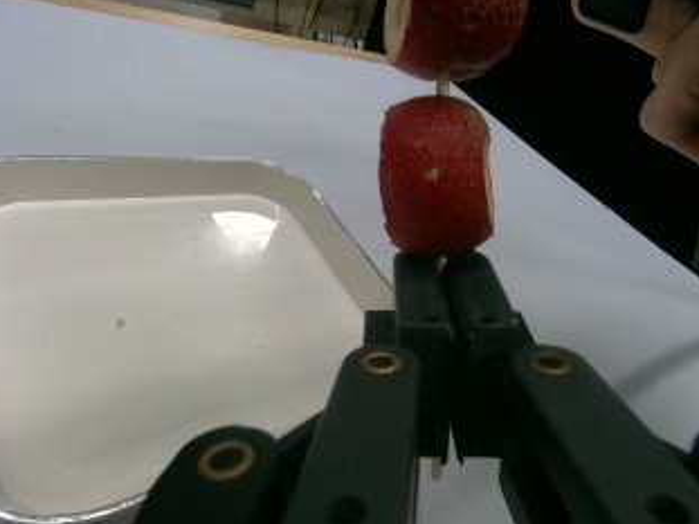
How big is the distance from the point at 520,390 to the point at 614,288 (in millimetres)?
307

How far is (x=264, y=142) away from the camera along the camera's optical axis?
0.319 metres

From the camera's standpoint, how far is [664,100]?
0.113 meters

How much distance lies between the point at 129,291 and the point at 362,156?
20.4cm

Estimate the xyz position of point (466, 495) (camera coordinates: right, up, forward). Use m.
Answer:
(0.042, -0.083, 0.171)

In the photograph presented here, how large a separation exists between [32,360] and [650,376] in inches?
11.36

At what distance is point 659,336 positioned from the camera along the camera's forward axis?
0.297m

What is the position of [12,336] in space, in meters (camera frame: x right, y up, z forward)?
(-0.107, -0.024, 0.163)

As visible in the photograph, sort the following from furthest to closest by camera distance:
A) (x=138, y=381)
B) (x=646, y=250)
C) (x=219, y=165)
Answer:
1. (x=646, y=250)
2. (x=219, y=165)
3. (x=138, y=381)

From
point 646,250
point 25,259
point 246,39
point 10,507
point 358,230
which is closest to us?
point 10,507

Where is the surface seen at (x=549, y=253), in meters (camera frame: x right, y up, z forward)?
(0.142, 0.006, 0.335)

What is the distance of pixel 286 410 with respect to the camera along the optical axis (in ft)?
0.569

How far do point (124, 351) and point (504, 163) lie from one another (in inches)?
14.61

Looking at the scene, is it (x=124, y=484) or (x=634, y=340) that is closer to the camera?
(x=124, y=484)

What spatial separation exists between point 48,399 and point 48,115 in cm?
17.4

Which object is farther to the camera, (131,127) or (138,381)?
(131,127)

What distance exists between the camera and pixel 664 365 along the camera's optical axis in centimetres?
27.4

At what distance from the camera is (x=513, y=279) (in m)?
0.291

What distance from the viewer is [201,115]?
0.317 meters

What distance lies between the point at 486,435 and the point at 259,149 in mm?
264

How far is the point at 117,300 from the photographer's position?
0.608ft

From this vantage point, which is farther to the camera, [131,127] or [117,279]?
[131,127]

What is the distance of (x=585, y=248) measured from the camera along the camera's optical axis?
14.22 inches
